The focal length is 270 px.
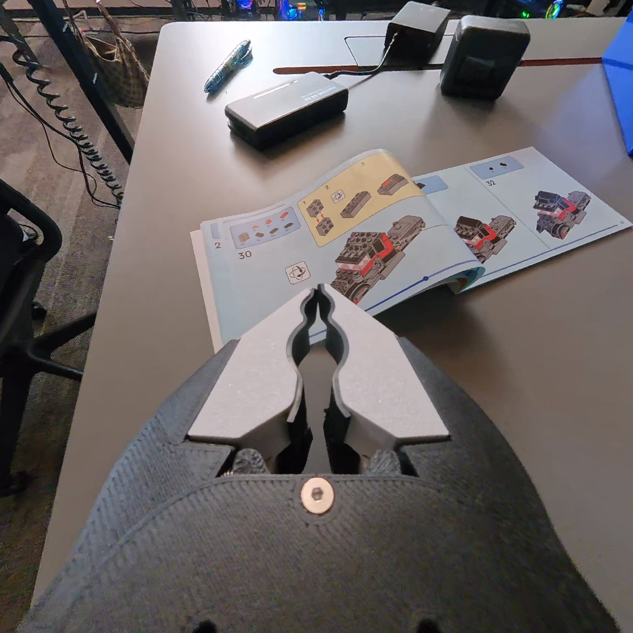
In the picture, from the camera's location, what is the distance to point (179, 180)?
0.245m

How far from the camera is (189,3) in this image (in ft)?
6.807

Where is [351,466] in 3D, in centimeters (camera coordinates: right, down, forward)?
(1.9, 8.2, 14.5)

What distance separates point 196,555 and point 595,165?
439 mm

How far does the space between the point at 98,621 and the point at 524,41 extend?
0.487 metres

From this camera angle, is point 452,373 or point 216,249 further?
point 216,249

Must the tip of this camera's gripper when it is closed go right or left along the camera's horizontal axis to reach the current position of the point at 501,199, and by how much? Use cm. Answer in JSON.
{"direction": "right", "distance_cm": 17.3}

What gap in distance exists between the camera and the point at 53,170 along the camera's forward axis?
57.53 inches

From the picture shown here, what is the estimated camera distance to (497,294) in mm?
200

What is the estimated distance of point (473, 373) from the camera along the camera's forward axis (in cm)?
17.1

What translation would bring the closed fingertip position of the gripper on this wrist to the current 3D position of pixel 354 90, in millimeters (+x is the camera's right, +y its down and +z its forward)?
(47, -268, 182)

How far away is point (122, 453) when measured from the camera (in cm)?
14.4

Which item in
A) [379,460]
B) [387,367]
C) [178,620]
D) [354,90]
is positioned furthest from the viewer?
[354,90]

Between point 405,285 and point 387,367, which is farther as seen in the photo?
point 405,285

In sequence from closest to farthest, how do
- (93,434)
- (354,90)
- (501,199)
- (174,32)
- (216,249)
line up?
(93,434), (216,249), (501,199), (354,90), (174,32)

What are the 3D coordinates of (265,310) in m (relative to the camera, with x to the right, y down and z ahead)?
(-0.035, -0.004, 0.186)

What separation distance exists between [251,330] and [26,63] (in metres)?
1.183

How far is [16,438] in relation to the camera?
769 millimetres

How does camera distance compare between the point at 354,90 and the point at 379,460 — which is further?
the point at 354,90

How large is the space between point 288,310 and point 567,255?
251 millimetres

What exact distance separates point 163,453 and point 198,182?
0.825ft

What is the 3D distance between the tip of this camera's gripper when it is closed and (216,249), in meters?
0.104

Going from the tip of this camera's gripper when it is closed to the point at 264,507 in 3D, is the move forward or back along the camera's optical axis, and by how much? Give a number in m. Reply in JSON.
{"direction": "back", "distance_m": 0.104}

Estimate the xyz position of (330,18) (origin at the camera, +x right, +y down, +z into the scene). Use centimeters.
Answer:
(8.7, -180.5, 160.9)

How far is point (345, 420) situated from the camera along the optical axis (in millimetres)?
70

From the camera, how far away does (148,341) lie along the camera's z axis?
174 millimetres

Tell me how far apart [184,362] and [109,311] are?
0.068 meters
